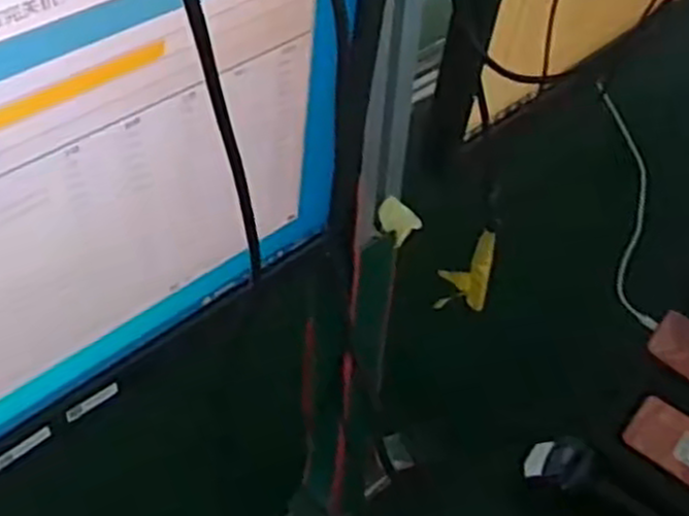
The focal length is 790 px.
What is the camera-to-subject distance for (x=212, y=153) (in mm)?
363

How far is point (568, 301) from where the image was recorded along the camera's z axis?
84.9 cm

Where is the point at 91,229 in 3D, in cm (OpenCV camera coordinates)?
(-11.1, -1.3, 34.3)

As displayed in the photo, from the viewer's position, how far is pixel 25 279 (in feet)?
1.125

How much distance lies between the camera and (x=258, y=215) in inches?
17.21

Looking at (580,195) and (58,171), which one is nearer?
(58,171)

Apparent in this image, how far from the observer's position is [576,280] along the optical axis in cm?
85.8

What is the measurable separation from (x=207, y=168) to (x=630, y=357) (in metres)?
0.638

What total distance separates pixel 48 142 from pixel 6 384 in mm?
144

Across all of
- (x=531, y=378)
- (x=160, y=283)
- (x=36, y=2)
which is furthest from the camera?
(x=531, y=378)

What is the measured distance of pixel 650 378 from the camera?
856mm

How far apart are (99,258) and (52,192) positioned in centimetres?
5.8

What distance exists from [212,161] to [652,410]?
63.9cm

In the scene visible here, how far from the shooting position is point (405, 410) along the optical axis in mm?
867

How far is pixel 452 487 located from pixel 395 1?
58.4 centimetres

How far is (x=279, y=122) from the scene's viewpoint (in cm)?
38.3

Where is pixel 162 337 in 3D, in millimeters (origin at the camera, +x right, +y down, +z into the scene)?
(-101, 44, 438)

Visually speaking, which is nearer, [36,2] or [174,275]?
[36,2]

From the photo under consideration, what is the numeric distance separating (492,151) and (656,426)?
0.330m

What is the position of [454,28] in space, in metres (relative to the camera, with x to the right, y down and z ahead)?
(0.066, -0.139, 0.476)

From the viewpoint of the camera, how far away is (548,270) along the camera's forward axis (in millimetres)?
843

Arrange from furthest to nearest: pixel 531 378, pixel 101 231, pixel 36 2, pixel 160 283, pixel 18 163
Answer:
1. pixel 531 378
2. pixel 160 283
3. pixel 101 231
4. pixel 18 163
5. pixel 36 2

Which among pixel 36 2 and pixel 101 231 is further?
pixel 101 231
